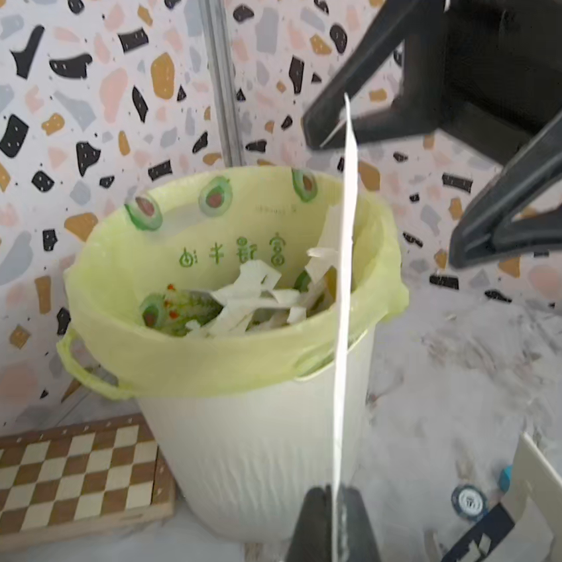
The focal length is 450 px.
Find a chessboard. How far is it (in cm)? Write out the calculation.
Pixel: (64, 482)
Edge pixels: (30, 432), (53, 540)
Size in pixels = √((53 − 30)² + (540 − 432)²) = 110 px
Real size ≈ 13.0 cm
Distance = focal length × real size ÷ size in pixels = 450 × 13.0 ÷ 110 = 53.2 cm
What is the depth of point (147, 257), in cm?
44.7
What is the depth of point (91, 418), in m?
0.599
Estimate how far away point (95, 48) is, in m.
0.592
